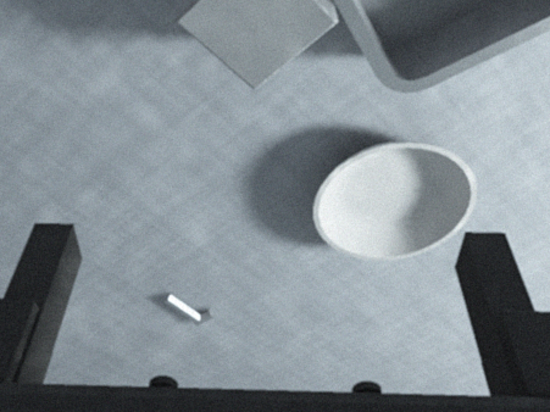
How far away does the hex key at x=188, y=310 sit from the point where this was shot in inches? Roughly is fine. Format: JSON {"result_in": 16}
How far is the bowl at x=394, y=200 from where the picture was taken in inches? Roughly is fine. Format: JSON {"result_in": 14}
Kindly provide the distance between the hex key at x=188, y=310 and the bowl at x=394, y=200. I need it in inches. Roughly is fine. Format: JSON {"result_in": 6}
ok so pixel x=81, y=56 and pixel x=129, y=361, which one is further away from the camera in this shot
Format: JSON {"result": "pixel x=129, y=361"}
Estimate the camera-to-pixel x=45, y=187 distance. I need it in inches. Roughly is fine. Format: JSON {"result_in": 13}
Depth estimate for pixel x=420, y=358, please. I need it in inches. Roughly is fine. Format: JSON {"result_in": 19}
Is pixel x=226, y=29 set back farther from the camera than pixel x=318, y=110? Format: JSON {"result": false}
